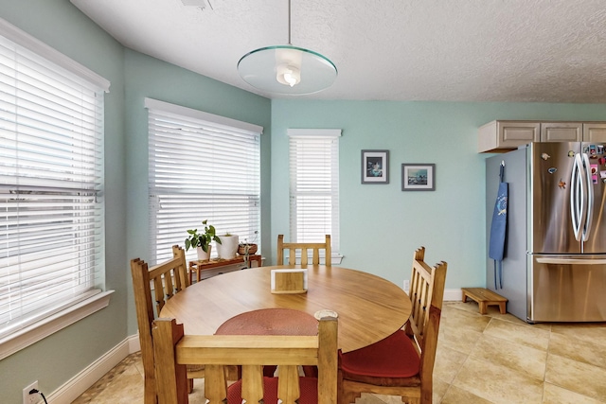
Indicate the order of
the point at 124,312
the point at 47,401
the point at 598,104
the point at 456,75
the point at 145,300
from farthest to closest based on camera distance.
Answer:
1. the point at 598,104
2. the point at 456,75
3. the point at 124,312
4. the point at 47,401
5. the point at 145,300

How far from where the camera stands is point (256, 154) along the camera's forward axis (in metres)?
3.01

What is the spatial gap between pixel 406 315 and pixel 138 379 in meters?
1.89

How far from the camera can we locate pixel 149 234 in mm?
2205

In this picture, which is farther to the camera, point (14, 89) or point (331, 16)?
point (331, 16)

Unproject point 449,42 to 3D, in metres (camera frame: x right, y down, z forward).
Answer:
(1.13, -1.23, 2.01)

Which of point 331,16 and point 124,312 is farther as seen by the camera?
point 124,312

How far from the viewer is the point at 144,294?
118 cm

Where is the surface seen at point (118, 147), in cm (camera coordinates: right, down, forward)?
(-144, -43, 203)

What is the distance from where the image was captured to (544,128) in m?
2.92

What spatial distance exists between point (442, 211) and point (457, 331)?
1.36 metres

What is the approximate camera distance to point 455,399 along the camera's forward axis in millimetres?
1660

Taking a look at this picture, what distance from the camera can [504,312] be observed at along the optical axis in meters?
2.86

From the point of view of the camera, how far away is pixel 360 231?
3.18 metres

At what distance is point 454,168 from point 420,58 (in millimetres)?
1539

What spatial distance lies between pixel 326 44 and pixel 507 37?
1.34m

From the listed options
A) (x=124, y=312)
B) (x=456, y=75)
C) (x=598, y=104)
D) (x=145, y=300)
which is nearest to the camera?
(x=145, y=300)

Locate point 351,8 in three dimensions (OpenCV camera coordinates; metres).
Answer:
(0.31, -1.24, 1.66)

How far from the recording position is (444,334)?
2451 mm

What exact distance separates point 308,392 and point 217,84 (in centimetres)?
269

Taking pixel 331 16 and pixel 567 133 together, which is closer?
pixel 331 16

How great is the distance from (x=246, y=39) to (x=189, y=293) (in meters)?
1.85

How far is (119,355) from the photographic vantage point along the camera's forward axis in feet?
6.58
